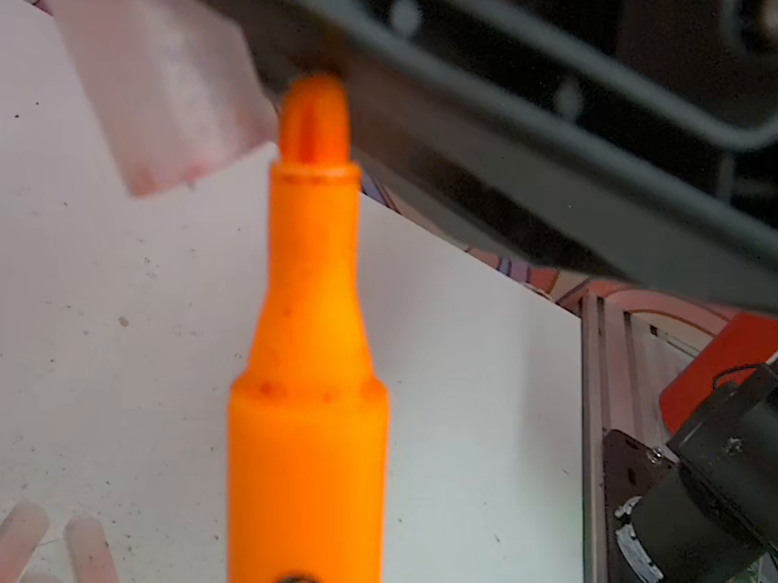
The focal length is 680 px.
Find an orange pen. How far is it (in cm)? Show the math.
Pixel: (307, 397)
Edges: (228, 478), (384, 480)
Size in pixels = sqrt((384 - 228)^2 + (480 - 478)^2) = 156 px
Physical size ≈ 1.5 cm
Distance from the camera = focal length * physical size / size in pixels = 680 * 1.5 / 156 = 6.5 cm
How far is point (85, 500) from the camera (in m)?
0.34
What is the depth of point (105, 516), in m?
0.34
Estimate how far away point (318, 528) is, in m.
0.06
